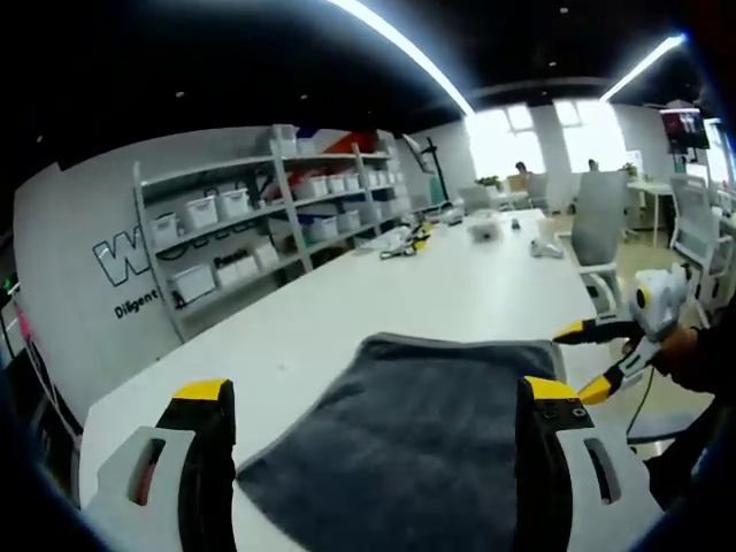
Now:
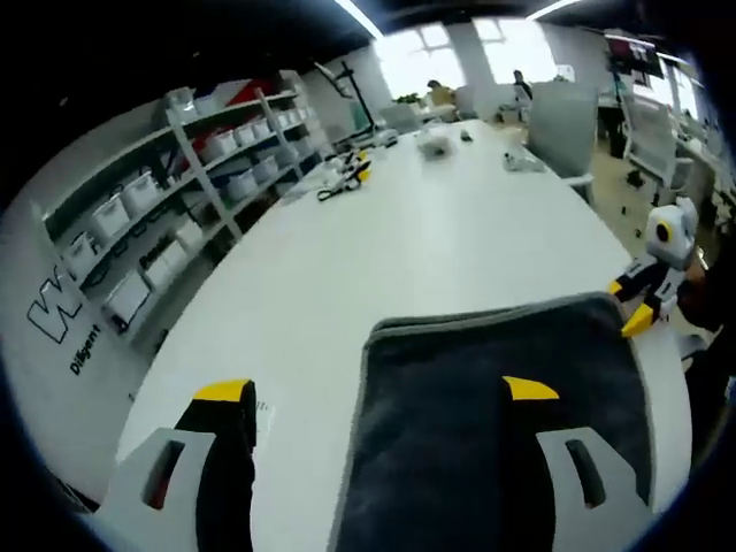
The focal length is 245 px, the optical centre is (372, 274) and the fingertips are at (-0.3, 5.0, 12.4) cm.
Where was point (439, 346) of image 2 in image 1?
[409, 354]
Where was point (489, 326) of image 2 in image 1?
[449, 348]
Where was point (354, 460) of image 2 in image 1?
[321, 401]
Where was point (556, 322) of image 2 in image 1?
[496, 356]
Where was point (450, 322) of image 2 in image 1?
[424, 341]
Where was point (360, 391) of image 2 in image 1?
[349, 364]
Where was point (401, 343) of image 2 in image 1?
[386, 346]
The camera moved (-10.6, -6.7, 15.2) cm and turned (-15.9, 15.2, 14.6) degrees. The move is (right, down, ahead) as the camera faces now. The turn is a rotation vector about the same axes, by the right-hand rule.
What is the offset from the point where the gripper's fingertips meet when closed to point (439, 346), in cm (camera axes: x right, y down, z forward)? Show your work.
Same point in image 1: (409, 354)
Lens distortion: small
With the camera's turn undone = (409, 354) rotated by (15.9, -15.2, -14.6) degrees = (353, 280)
Parallax in x = 353 − 439 = -86 px
Pixels from centre = 353 − 372 = -19 px
Depth = (focal length × move right − pixels from centre × move ahead) ÷ parallax = (245 × (-10.6) − (-19) × 15.2) ÷ (-86) = (-2597 − (-288.8)) ÷ (-86) = -2308.2 ÷ (-86) = 26.8 cm
Right of the camera ≈ 7.8 cm
Down from the camera ≈ 8.4 cm
Offset = (right, down, depth) − fingertips = (7.8, 8.4, 26.8) − (-0.3, 5.0, 12.4) = (8.1, 3.4, 14.4) cm
Between the fingers? no
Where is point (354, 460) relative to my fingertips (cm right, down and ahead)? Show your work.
Same point in image 1: (321, 401)
Lens distortion: too large to triangulate
Depth by eye ≈ 19.8 cm
Right of the camera ≈ -1.8 cm
Down from the camera ≈ 19.1 cm
Offset = (right, down, depth) − fingertips = (-1.8, 19.1, 19.8) − (-0.3, 5.0, 12.4) = (-1.5, 14.1, 7.4) cm
Between the fingers? no
